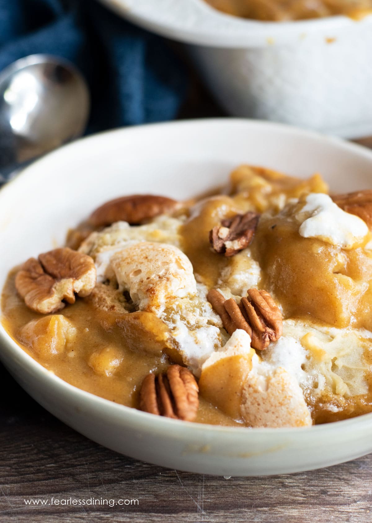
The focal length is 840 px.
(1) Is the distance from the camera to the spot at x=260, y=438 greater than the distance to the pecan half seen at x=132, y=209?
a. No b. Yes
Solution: a. No
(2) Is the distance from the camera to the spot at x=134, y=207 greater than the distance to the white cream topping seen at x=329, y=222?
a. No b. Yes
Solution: b. Yes
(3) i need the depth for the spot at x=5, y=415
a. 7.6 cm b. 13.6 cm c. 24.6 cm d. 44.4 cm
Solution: c. 24.6 cm
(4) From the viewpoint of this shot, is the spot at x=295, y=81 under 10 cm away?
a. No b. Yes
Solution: a. No
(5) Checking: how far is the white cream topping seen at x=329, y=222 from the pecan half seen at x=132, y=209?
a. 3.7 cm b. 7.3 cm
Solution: b. 7.3 cm
